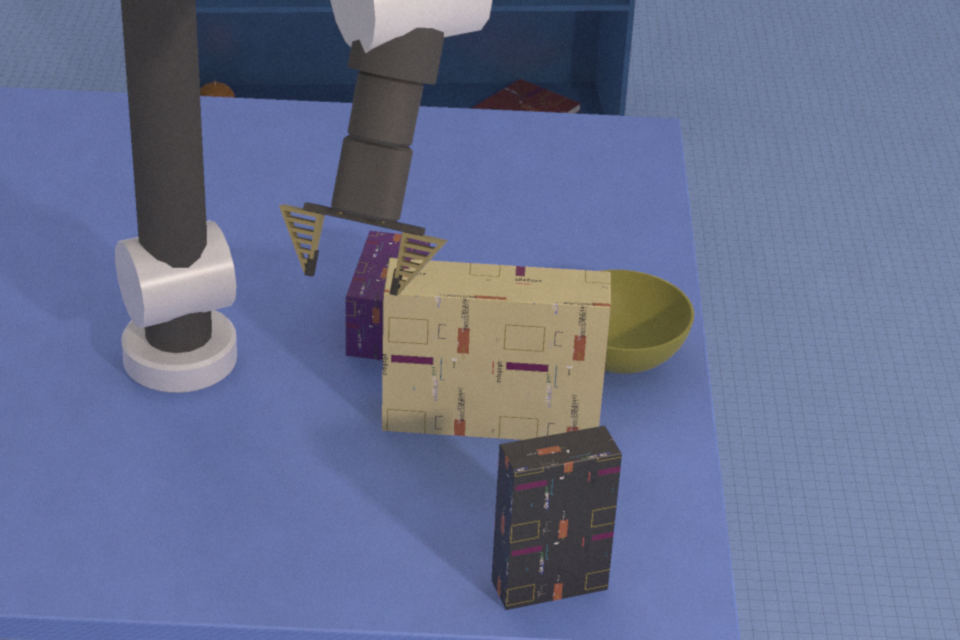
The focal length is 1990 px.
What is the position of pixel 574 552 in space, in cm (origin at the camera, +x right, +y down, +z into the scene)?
(8.4, 20.7, 177.0)

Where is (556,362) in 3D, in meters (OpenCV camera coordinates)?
(0.074, 0.041, 1.925)

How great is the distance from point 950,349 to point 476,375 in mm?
1512

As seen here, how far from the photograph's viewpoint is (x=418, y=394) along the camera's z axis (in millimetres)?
1956

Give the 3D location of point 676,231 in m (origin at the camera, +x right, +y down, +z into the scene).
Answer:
(0.228, -0.102, 2.307)

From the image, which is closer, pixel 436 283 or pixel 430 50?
pixel 430 50

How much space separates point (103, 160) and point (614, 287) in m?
0.66

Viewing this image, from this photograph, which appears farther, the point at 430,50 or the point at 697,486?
the point at 697,486

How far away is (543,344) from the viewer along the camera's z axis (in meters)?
1.91

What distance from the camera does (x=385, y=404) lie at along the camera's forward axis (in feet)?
6.45

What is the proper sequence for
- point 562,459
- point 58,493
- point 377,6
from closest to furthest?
point 377,6 → point 562,459 → point 58,493

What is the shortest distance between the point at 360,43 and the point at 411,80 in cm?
4.8

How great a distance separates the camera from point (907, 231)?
11.568 feet

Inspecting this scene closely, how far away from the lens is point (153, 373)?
6.588 ft

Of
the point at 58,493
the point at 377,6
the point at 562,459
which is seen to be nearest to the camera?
the point at 377,6

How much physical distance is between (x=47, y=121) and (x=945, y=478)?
4.649 feet

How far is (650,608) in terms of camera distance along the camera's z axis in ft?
5.89

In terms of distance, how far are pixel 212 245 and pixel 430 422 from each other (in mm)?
279

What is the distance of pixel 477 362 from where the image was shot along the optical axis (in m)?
1.93

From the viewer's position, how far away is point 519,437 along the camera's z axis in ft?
6.50

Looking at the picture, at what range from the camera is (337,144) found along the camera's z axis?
2436 millimetres

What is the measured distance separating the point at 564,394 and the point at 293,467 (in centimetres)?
27.3
